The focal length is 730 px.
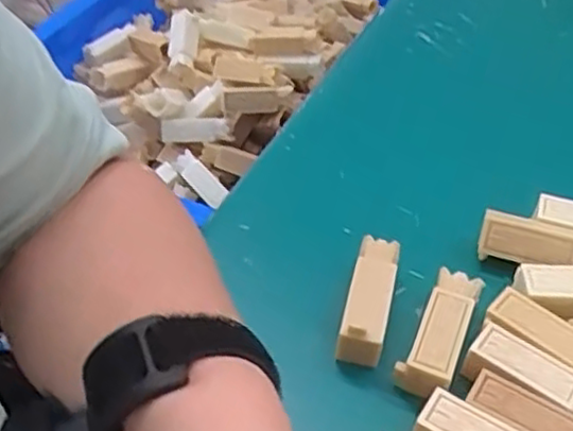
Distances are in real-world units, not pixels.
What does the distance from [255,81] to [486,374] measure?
0.394 metres

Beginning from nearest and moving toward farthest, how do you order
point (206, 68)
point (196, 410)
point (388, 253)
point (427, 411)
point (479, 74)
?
point (196, 410)
point (427, 411)
point (388, 253)
point (479, 74)
point (206, 68)

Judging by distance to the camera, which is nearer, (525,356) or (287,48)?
(525,356)

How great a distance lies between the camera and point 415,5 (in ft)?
1.908

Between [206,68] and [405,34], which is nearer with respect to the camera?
[405,34]

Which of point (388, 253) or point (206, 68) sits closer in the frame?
point (388, 253)

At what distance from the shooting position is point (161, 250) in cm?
29.2

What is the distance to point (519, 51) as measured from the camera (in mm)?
562

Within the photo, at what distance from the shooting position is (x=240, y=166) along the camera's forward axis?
631mm

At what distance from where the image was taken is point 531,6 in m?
0.596

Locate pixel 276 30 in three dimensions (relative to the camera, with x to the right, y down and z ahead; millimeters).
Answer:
(-10, -176, 692)

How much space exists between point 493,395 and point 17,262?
0.660ft

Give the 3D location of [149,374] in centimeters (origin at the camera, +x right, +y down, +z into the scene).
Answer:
(-4.1, 4.7, 21.9)

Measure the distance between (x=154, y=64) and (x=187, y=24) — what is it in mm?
58

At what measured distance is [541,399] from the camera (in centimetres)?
29.6

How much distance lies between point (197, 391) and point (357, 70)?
484 millimetres

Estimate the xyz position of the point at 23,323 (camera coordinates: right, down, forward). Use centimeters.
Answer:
(-10.4, 4.3, 29.3)

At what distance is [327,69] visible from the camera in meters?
0.699

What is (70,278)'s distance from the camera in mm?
286

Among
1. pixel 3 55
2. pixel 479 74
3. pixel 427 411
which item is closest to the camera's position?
pixel 3 55

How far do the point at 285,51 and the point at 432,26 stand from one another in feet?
0.576

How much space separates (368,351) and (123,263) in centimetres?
11.1

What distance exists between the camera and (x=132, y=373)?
0.725 ft
